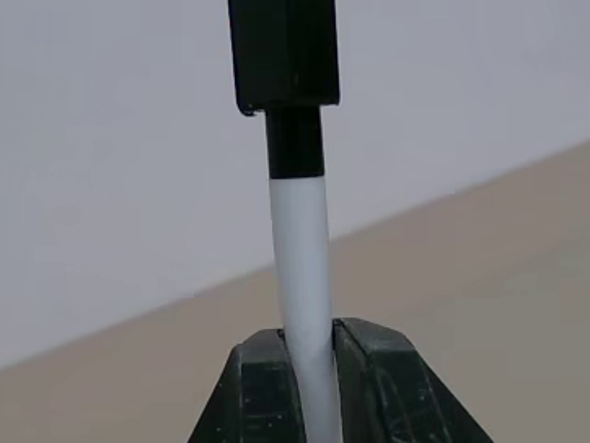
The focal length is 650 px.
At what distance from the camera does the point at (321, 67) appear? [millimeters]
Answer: 90
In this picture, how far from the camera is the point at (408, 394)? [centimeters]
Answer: 7.3
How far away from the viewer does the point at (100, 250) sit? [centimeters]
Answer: 57.1
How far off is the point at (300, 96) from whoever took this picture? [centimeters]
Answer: 8.7
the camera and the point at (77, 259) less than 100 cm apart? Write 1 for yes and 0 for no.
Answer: 1
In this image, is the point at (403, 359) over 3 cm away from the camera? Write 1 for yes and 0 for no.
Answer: 1
